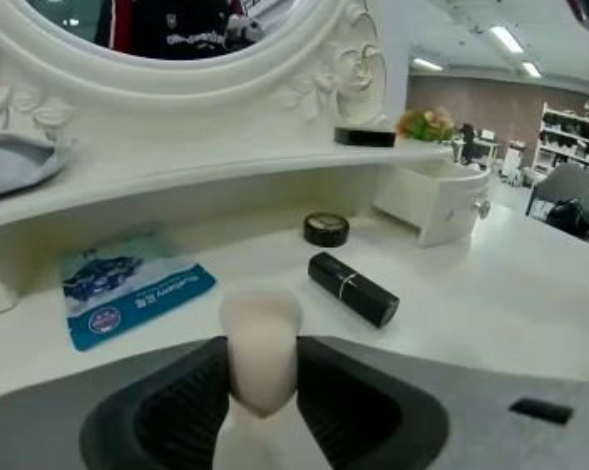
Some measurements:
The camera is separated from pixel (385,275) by 22.6 centimetres.
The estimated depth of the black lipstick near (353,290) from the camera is 18.1 centimetres.
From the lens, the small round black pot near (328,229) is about 26.5 centimetres away.
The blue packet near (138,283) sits 18.6 centimetres from the camera.
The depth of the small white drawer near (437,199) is 24.4 centimetres.
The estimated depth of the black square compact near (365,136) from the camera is 28.7 centimetres.
